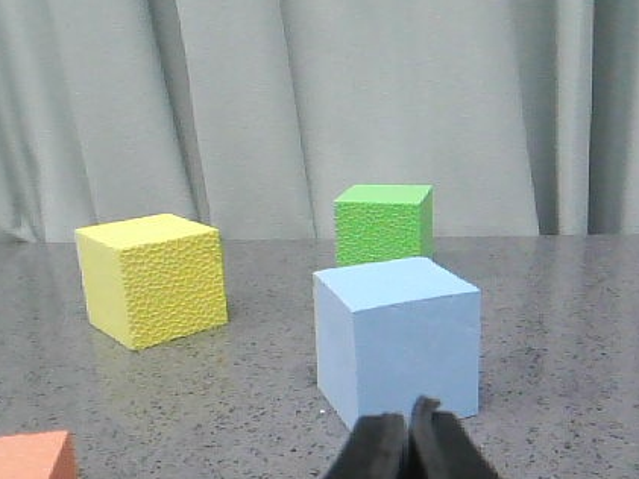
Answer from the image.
Question: Edge to edge, how wide is the block at (152, 270)?
Answer: Approximately 8.2 centimetres.

Question: What is the depth value of the block at (152, 270)?
Answer: Approximately 41.4 centimetres.

Question: If I'm looking through this camera, how far away is the green cube?
Answer: Approximately 50.7 centimetres.

